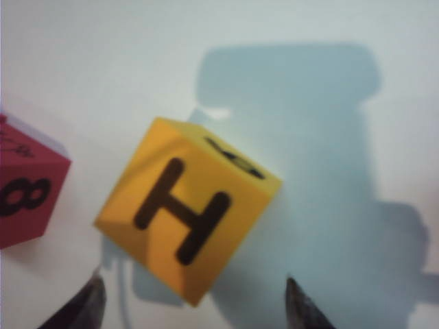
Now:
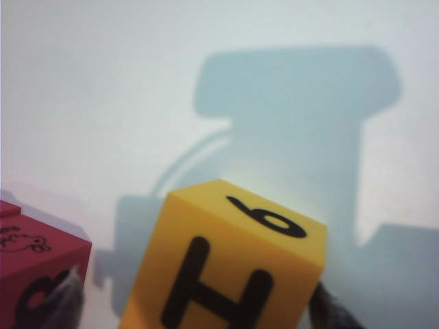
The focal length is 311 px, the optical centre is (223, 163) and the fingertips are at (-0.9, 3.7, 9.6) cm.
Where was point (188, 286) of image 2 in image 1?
[160, 197]
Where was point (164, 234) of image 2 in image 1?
[149, 148]
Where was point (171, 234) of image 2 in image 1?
[154, 150]
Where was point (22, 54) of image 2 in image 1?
out of view
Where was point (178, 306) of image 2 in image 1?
[149, 211]
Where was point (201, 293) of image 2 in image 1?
[170, 204]
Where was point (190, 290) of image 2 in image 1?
[162, 200]
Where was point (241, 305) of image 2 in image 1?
[202, 217]
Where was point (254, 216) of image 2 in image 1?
[226, 153]
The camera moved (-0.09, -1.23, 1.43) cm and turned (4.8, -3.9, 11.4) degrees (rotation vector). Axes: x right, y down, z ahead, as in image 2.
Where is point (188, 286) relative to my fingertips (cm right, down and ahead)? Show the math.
Same point in image 1: (160, 197)
Lens distortion: small
Corrected for the turn = (160, 197) rotated by (-4.8, 3.9, -11.4) degrees = (191, 233)
Parallax in y = 233 - 286 = -53 px
Pixels from centre = 233 - 163 = 70 px
Depth = (focal length * move down - pixels from centre * move ahead) / parallax = (311 * (-1.23) - 70 * 1.43) / (-53) = (-382.53 - 100.1) / (-53) = -482.63 / (-53) = 9.1 cm
Right of the camera = (x - centre x) * depth / focal length = (188 - 223) * 9.1 / 311 = -1.0 cm
Down from the camera = (y - centre y) * depth / focal length = (286 - 163) * 9.1 / 311 = 3.6 cm
From the fingertips = (right, down, depth) - fingertips = (-1.0, 3.6, 9.1) - (-0.9, 3.7, 9.6) = (-0.1, -0.1, -0.5) cm
Between the fingers? yes
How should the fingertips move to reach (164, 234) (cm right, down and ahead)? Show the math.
Same point in image 1: (149, 148)
Lens distortion: small
Corrected for the turn = (149, 148) rotated by (-4.8, 3.9, -11.4) degrees = (172, 187)
Parallax in y = 187 - 234 = -47 px
Pixels from centre = 187 - 163 = 24 px
Depth = (focal length * move down - pixels from centre * move ahead) / parallax = (311 * (-1.23) - 24 * 1.43) / (-47) = (-382.53 - 34.32) / (-47) = -416.85 / (-47) = 8.9 cm
Right of the camera = (x - centre x) * depth / focal length = (164 - 223) * 8.9 / 311 = -1.7 cm
Down from the camera = (y - centre y) * depth / focal length = (234 - 163) * 8.9 / 311 = 2.0 cm
From the fingertips = (right, down, depth) - fingertips = (-1.7, 2.0, 8.9) - (-0.9, 3.7, 9.6) = (-0.8, -1.7, -0.7) cm
Between the fingers? no
